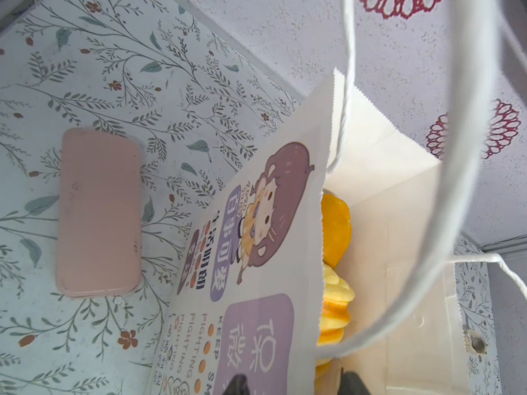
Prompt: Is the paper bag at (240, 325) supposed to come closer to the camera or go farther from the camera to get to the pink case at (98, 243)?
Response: Farther.

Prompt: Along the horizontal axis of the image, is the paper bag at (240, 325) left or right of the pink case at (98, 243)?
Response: Right.

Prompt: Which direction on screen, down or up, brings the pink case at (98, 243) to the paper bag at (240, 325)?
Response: Down.

